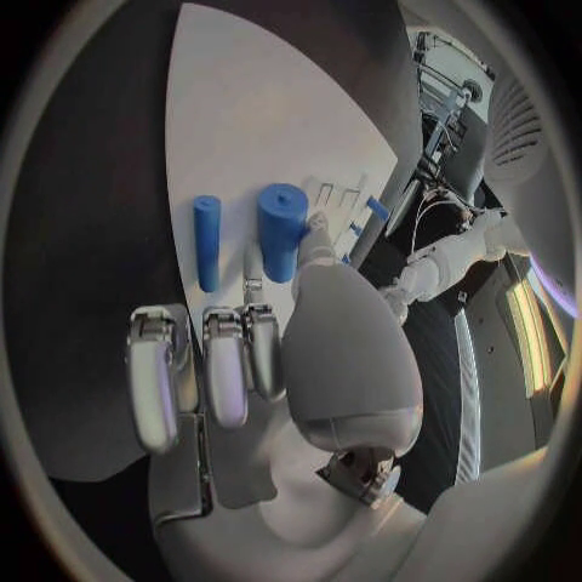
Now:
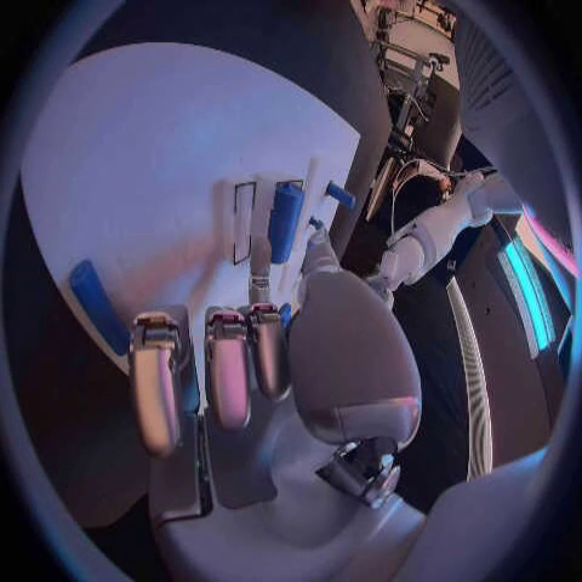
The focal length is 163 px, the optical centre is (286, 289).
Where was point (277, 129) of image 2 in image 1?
[348, 147]
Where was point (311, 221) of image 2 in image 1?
[351, 226]
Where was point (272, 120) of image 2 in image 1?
[347, 140]
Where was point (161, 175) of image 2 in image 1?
[276, 156]
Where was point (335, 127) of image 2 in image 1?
[382, 152]
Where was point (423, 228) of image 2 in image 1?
[441, 252]
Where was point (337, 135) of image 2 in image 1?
[383, 158]
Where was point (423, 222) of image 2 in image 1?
[442, 247]
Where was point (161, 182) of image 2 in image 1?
[274, 161]
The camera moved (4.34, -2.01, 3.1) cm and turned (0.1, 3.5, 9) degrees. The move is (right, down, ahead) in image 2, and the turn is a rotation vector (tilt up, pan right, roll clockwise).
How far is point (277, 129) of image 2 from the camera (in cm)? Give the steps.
In image 1: (348, 147)
Lens distortion: too large to triangulate
Depth ≈ 10.7 cm
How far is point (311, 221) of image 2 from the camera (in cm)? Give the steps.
In image 1: (351, 226)
Lens distortion: too large to triangulate
Depth ≈ 22.7 cm
